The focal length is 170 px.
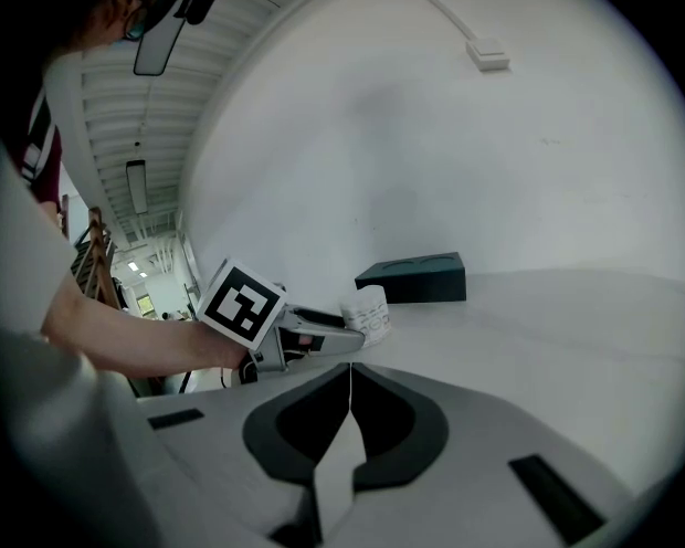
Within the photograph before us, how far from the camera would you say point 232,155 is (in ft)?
2.556

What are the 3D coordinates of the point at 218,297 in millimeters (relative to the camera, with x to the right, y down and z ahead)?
(-108, 20, 126)

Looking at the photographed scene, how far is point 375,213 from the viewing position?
1.552 ft

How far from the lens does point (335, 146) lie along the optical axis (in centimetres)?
46.5

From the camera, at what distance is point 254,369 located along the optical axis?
160 mm

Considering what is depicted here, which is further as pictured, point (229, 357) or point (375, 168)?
point (375, 168)

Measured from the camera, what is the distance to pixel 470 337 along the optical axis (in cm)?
19.1

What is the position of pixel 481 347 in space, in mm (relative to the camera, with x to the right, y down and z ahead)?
(181, 95, 167)

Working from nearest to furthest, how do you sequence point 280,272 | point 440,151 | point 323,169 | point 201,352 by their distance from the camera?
point 201,352 < point 440,151 < point 323,169 < point 280,272

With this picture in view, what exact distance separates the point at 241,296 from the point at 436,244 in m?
0.447

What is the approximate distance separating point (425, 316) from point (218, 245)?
1.578 metres

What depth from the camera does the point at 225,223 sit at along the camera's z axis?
1.033 metres

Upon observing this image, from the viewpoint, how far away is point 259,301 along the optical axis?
14.2cm

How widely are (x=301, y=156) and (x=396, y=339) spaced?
663mm

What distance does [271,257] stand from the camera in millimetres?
828

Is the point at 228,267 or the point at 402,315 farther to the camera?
the point at 402,315

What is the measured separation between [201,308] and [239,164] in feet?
3.342

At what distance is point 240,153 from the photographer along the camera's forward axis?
73.4cm

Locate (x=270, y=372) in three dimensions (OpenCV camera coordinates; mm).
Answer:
(-80, 107, 158)

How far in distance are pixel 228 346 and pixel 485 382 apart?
0.285 m

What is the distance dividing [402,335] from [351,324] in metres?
0.091

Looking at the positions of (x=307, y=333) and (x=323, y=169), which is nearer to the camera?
(x=307, y=333)

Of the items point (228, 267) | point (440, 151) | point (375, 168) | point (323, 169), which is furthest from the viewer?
point (323, 169)
